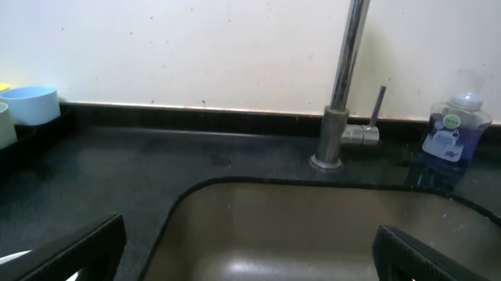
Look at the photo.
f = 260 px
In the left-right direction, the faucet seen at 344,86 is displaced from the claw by 11.3 cm right.
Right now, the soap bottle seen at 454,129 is 42.9 cm from the gripper tips.
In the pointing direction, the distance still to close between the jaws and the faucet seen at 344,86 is 28.1 cm.
